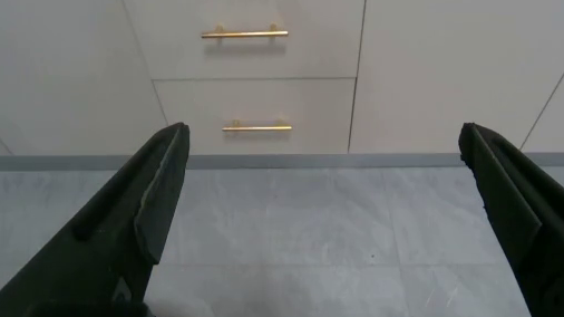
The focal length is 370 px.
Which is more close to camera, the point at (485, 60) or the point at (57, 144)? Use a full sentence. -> Checking the point at (485, 60) against the point at (57, 144), the one with less depth is the point at (485, 60).
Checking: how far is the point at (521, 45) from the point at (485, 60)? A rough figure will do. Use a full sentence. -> The point at (521, 45) and the point at (485, 60) are 3 in apart.
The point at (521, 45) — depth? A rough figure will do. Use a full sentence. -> From the viewpoint of this photo, the point at (521, 45) is 27 in away.
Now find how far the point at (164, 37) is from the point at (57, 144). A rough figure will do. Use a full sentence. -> Measured in 3D, the distance from the point at (57, 144) to the point at (164, 37) is 18 in.
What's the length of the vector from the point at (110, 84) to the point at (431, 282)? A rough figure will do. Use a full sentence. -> The estimated distance from the point at (431, 282) to the point at (110, 84) is 31 in.
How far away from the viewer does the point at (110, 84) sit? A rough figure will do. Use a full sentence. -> The point at (110, 84) has a depth from the camera of 30 in.
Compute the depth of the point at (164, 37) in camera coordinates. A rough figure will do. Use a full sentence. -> Judging by eye, the point at (164, 37) is 27 in from the camera.
